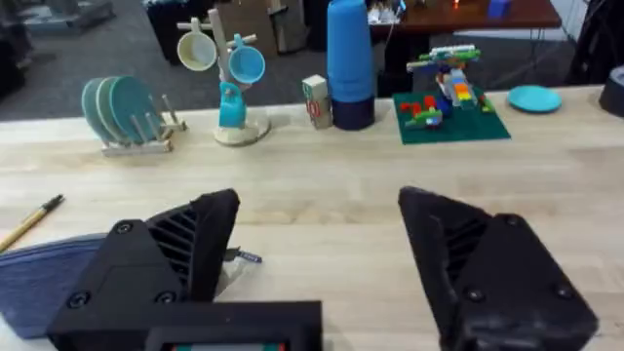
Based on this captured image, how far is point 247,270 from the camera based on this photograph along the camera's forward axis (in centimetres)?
41.0

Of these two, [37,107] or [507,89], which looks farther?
[37,107]

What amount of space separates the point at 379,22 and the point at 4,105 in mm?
3461

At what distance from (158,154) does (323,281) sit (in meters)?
0.393

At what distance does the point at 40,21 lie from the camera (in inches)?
176.83

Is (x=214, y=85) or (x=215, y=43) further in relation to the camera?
(x=214, y=85)

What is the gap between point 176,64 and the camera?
337.5 cm

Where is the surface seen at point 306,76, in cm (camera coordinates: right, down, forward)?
(-7.9, -74.4, 283.5)

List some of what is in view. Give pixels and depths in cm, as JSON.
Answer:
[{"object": "plate rack", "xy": [136, 149], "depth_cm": 62.3}, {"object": "bag", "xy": [44, 278], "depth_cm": 33.8}]

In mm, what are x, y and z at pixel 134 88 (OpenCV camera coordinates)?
(-313, -141, 612)

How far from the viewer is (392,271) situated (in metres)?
0.387

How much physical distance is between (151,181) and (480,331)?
1.824ft

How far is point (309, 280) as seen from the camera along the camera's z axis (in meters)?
0.391

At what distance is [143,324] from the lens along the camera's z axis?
0.318 ft

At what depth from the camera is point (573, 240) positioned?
38.9 centimetres

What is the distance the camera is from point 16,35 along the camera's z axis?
157.85 inches

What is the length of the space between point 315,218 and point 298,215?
23mm
